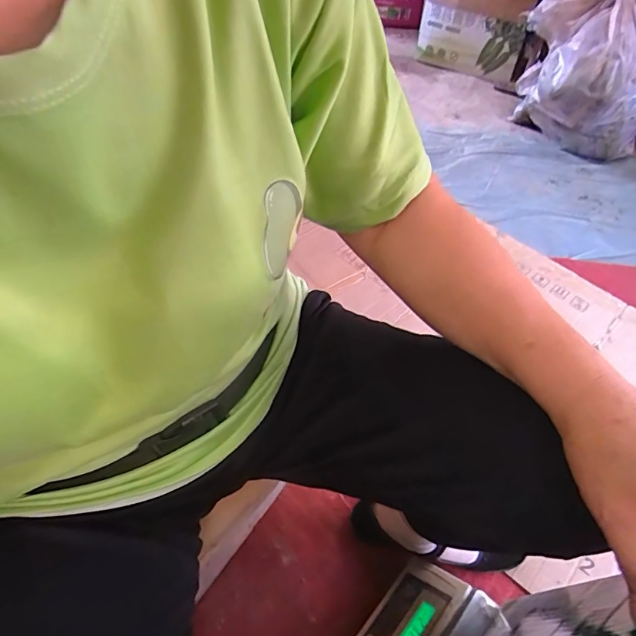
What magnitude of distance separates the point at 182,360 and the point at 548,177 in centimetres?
128.6

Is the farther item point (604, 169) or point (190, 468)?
point (604, 169)

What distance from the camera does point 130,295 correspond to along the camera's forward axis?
22.5 centimetres

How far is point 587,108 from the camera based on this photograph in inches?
48.68

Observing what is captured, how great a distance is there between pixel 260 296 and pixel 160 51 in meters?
0.131

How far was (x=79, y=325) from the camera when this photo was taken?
0.708 feet

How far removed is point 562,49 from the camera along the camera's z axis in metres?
1.237

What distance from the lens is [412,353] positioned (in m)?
0.365

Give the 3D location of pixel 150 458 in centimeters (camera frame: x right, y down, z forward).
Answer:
(-11.3, 9.6, 30.6)

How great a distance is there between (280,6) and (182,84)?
0.065m

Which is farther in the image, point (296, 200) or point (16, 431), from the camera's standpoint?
point (296, 200)

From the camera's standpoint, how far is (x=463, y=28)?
1.579 meters

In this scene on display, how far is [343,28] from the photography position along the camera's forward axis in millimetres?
237

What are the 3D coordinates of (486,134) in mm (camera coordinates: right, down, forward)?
(515, -555, 1390)

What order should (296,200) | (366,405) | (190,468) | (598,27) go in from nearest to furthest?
1. (296,200)
2. (190,468)
3. (366,405)
4. (598,27)

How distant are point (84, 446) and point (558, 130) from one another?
4.975 ft

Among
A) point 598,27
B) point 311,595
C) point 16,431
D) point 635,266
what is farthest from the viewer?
point 598,27

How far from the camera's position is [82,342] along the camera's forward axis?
22.1 cm

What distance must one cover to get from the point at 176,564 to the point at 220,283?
0.759 ft

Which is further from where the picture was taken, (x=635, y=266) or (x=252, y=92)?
(x=635, y=266)

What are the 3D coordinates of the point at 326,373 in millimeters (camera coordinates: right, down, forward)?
(8, 50, 395)

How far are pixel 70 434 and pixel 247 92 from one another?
7.74 inches

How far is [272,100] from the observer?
0.229 metres
